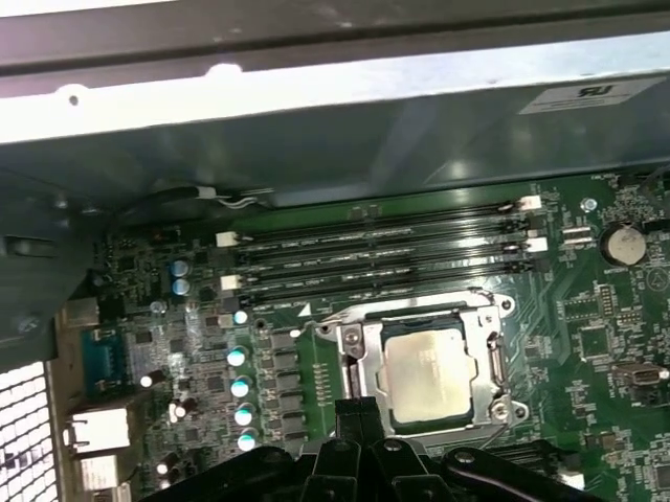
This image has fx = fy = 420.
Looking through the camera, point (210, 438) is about 20.6 centimeters away.
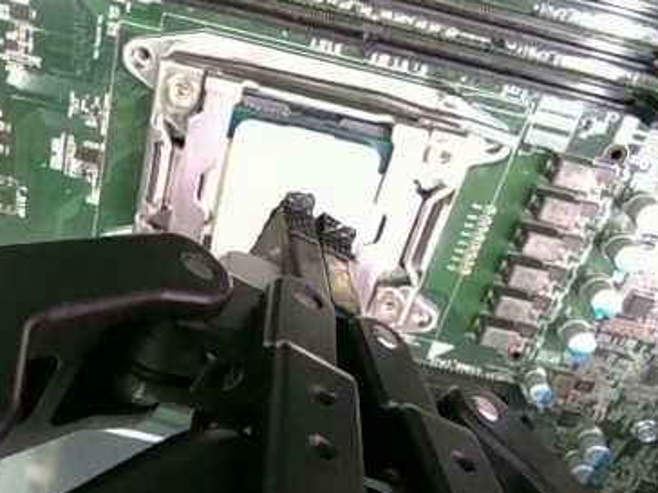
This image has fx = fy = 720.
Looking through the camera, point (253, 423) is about 8.7 centimeters away.
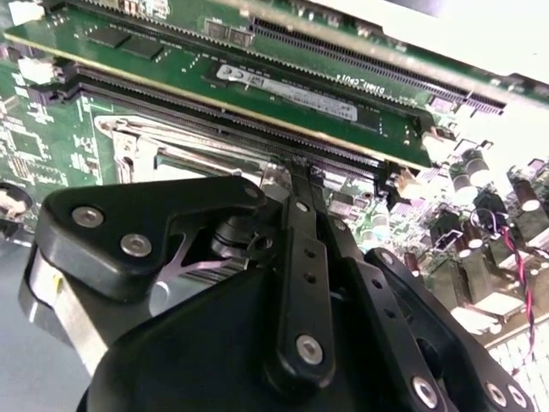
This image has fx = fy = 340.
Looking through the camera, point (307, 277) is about 8.2 centimeters away.
